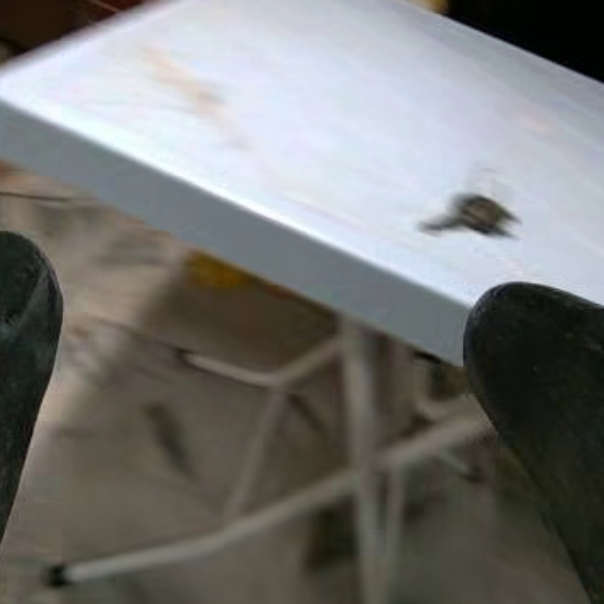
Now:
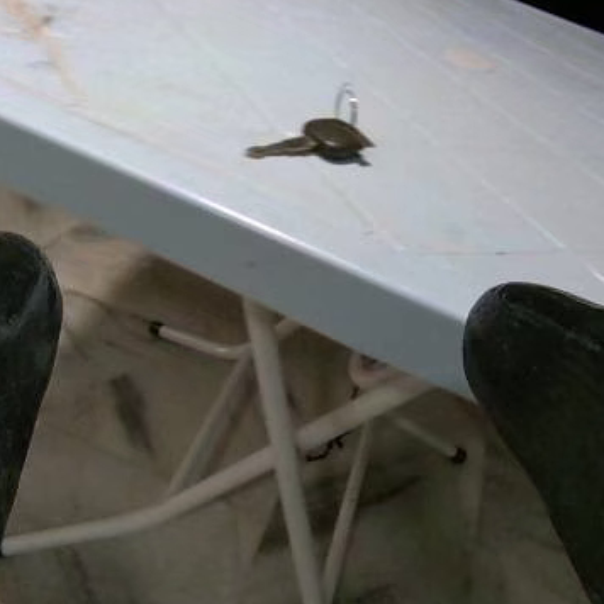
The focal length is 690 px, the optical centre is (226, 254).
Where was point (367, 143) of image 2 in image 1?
[505, 215]
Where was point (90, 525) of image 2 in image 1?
[154, 550]
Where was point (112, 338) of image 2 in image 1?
[146, 366]
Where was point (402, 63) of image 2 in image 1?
[487, 130]
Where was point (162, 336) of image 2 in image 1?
[193, 364]
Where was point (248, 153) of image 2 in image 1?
[419, 228]
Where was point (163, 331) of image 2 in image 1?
[194, 359]
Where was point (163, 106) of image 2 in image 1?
[339, 184]
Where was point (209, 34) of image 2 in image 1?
[334, 107]
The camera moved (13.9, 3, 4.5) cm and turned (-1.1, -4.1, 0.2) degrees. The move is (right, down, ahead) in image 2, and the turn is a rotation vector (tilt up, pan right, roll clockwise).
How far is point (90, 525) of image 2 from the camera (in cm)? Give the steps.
Match in image 1: (154, 550)
Lens distortion: small
With the camera's turn undone = (154, 550) rotated by (1.1, 4.1, -0.2) degrees = (205, 533)
Parallax in x = 205 - 90 = 115 px
Pixels from centre = 205 - 226 = -21 px
Depth = (focal length * move right - pixels from centre * move ahead) / parallax = (690 * 13.9 - (-21) * 4.5) / 115 = (9591 - (-94.5)) / 115 = 9685.5 / 115 = 84.2 cm
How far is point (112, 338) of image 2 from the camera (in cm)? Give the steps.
Match in image 1: (146, 366)
Lens distortion: small
With the camera's turn undone = (146, 366) rotated by (1.1, 4.1, -0.2) degrees = (196, 352)
Parallax in x = 196 - 112 = 84 px
Pixels from centre = 196 - 226 = -30 px
Depth = (focal length * move right - pixels from centre * move ahead) / parallax = (690 * 13.9 - (-30) * 4.5) / 84 = (9591 - (-135)) / 84 = 9726 / 84 = 115.8 cm
